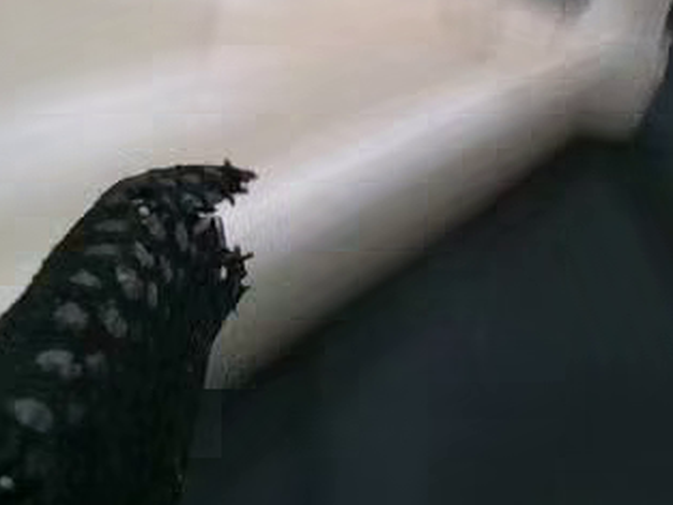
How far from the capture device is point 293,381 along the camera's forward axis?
0.725 ft

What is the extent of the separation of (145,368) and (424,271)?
198 mm

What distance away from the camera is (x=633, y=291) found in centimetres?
28.8

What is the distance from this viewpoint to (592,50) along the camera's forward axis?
1.248 ft

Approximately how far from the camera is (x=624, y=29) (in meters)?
0.392

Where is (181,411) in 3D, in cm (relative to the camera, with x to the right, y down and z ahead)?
(-1.4, 1.5, 8.6)

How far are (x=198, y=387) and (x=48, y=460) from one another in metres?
0.029

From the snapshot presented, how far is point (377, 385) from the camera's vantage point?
226mm

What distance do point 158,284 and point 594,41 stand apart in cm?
35.2

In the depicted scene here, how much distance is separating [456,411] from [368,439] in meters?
0.026

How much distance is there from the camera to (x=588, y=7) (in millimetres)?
398

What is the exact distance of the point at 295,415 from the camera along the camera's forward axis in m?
0.212

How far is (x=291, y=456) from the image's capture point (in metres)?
0.203

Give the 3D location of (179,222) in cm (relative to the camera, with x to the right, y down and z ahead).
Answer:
(-1.5, -0.3, 8.8)

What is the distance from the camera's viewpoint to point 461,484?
205 millimetres

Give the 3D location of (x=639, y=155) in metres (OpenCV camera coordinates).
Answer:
(0.139, -0.044, 0.384)
